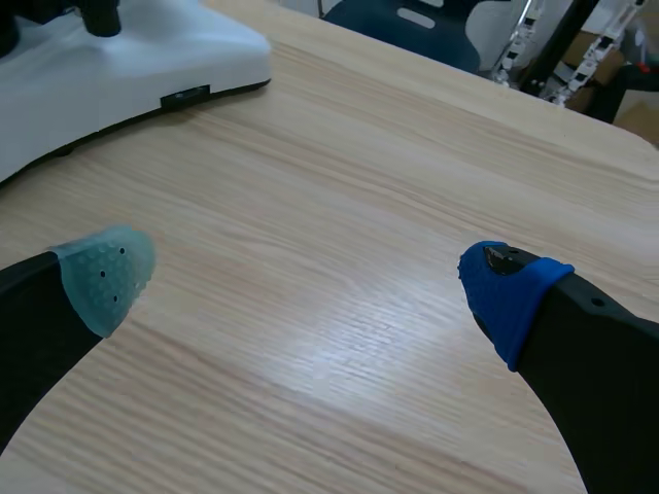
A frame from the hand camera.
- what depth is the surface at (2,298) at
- 2.8 in.
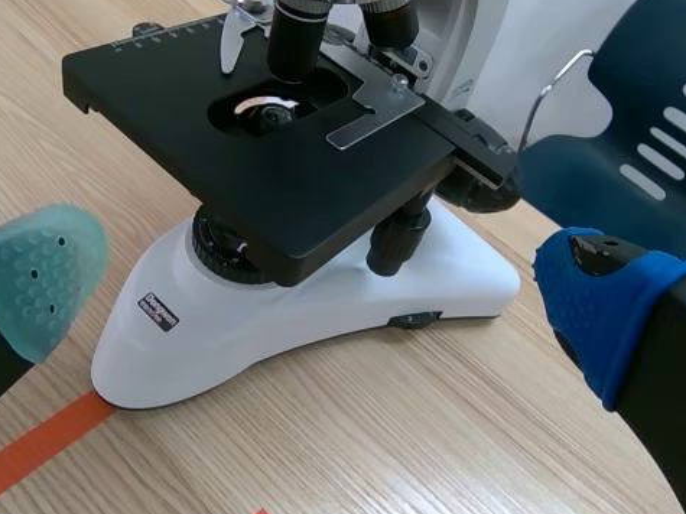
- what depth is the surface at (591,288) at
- 3.8 in.
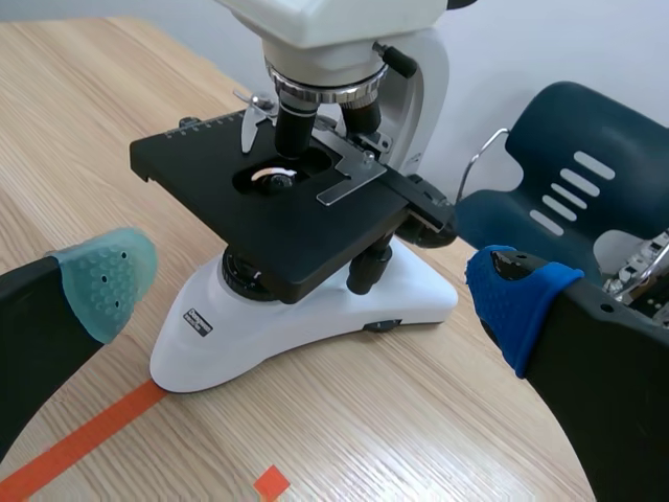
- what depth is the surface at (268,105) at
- 11.8 in.
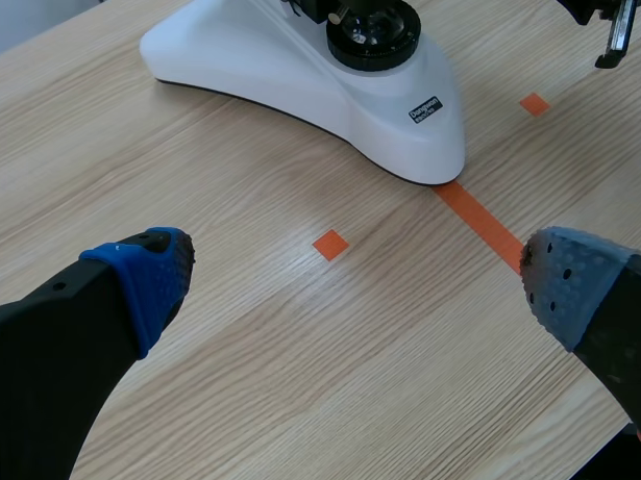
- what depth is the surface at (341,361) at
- 10.6 in.
